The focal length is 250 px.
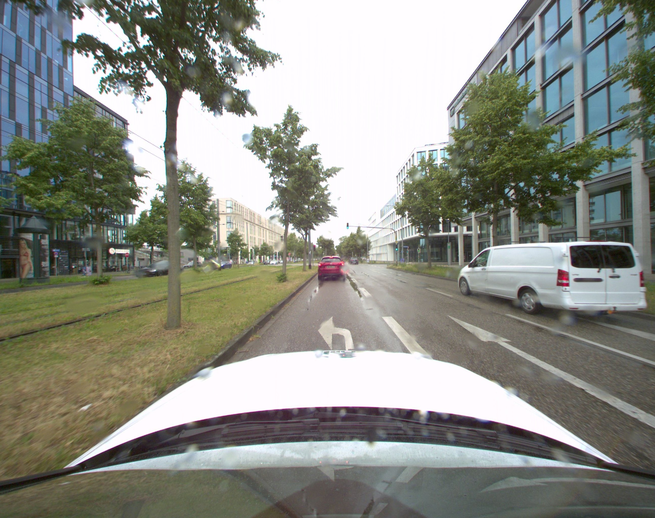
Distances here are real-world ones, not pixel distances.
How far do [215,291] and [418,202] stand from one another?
1837cm

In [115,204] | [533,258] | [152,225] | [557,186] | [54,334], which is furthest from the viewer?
[152,225]

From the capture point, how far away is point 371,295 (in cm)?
954

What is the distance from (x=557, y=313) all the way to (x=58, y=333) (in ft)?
34.7

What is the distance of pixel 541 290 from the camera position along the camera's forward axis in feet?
19.8

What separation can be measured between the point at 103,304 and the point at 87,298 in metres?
2.68

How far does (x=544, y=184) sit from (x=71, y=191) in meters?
24.8

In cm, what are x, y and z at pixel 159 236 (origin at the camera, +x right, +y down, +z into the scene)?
(-2389, -283, 3385)

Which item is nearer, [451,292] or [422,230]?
[451,292]

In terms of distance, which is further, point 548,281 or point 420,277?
point 420,277

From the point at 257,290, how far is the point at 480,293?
8629 millimetres

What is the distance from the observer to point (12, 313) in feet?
23.0

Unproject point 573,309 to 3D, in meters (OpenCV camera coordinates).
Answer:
(5.13, 1.10, 5.20)

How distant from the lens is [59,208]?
12073 mm

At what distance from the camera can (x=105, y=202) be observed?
45.9 feet

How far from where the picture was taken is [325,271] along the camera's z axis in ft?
52.2

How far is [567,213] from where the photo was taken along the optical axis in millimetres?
23495

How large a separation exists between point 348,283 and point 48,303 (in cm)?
1238

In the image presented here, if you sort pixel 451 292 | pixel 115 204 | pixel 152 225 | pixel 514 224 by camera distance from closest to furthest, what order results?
pixel 451 292
pixel 115 204
pixel 514 224
pixel 152 225

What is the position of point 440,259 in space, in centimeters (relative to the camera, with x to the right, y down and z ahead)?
(2790, 48, 6318)

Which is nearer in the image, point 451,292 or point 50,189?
point 451,292

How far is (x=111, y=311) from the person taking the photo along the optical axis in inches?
276

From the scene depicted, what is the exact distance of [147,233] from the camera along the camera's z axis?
3210 cm
